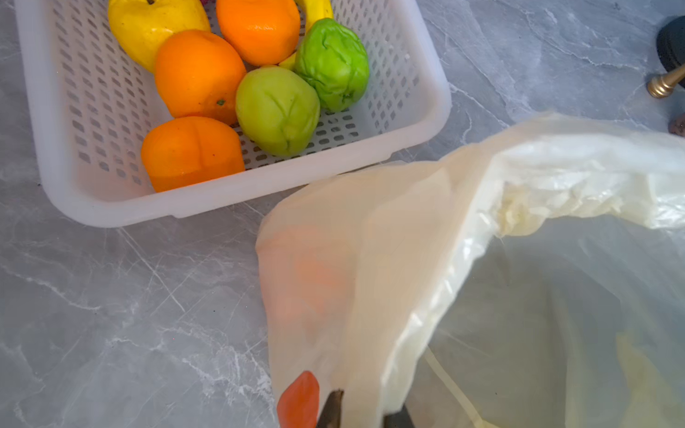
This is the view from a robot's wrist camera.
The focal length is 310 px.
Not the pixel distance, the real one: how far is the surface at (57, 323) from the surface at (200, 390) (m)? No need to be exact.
~0.13 meters

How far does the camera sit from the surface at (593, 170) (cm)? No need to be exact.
~9 centimeters

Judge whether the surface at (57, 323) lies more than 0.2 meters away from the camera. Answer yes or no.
yes

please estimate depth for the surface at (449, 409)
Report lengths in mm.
~260 millimeters

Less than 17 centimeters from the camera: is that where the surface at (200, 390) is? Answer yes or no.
no

